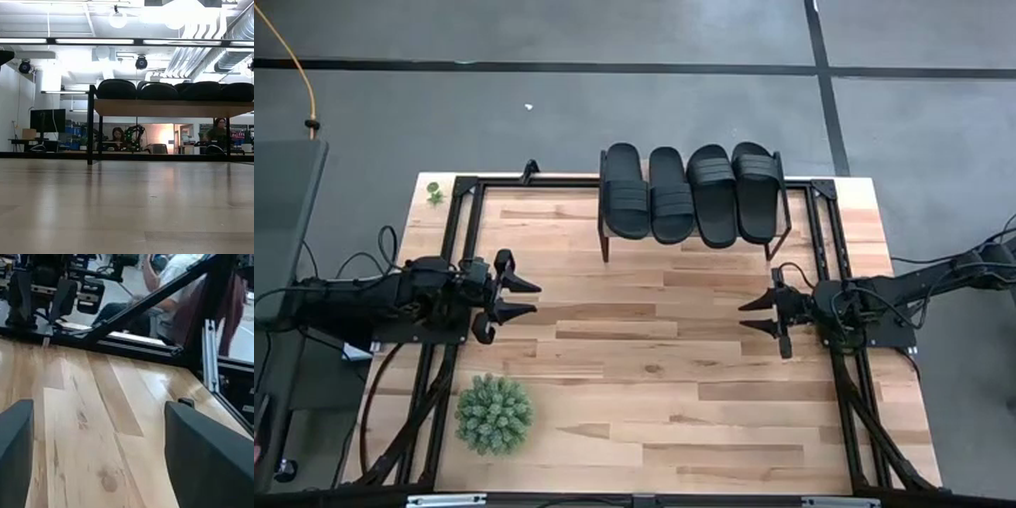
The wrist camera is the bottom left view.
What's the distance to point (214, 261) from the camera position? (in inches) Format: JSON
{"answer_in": 29.6}
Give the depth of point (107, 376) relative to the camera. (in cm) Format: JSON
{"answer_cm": 67.4}
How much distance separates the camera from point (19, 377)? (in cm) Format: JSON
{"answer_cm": 56.5}
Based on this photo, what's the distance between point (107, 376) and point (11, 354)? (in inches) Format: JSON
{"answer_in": 6.8}
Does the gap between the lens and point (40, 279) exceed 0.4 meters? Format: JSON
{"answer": true}
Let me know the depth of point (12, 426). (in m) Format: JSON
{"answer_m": 0.085}
